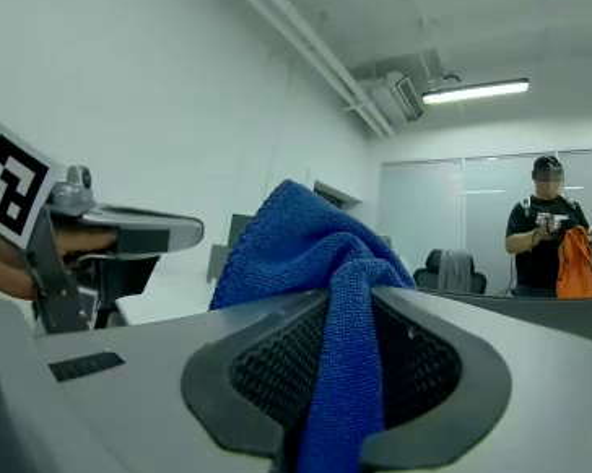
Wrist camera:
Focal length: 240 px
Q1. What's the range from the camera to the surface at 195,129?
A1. 1.55 metres

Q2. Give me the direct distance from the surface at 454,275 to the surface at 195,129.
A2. 2.01 metres

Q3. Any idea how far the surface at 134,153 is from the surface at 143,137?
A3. 0.11 metres

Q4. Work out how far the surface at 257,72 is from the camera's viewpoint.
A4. 1.80 metres

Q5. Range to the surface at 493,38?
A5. 1.57 metres

